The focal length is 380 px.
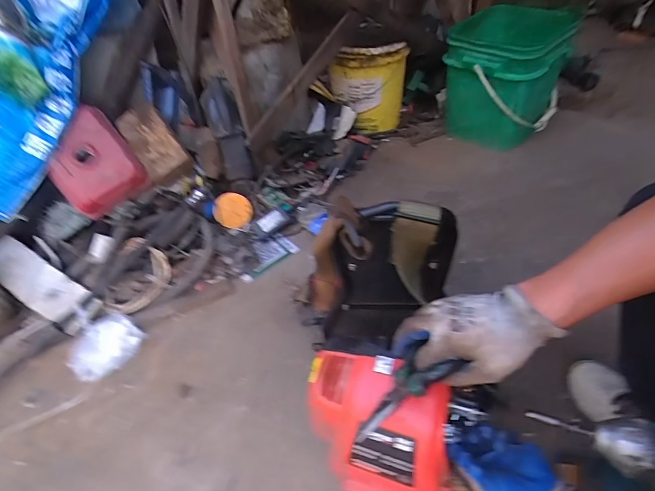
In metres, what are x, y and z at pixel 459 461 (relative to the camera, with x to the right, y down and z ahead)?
(0.155, 0.253, 0.444)

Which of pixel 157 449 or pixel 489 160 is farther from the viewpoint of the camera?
pixel 489 160

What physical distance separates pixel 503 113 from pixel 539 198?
318 mm

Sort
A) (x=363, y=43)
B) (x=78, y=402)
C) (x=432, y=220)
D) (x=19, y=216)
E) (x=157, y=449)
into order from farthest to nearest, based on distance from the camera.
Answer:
1. (x=363, y=43)
2. (x=19, y=216)
3. (x=78, y=402)
4. (x=157, y=449)
5. (x=432, y=220)

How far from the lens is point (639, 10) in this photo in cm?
165.4

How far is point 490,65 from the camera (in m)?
1.135

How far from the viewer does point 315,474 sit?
650 millimetres

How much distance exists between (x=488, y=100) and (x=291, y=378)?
3.495 feet

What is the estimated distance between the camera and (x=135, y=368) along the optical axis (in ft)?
2.696

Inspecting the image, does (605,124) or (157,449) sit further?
(605,124)

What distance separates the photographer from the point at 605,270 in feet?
1.170

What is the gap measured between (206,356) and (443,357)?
0.599m

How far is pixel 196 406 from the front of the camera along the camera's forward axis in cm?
75.3

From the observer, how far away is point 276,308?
89.4cm

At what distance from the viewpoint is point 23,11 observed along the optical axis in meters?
0.883

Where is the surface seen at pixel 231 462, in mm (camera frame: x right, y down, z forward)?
(-172, 389, 679)

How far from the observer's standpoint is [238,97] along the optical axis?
1.035m

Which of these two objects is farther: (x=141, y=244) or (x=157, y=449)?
(x=141, y=244)

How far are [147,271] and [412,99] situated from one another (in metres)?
1.160

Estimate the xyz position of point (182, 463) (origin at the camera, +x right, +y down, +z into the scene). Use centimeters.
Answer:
(-26.0, 39.2, 68.2)

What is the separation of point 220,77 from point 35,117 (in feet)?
1.598

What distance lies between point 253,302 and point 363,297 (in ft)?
1.161

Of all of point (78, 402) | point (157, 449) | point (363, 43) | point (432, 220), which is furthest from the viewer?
point (363, 43)
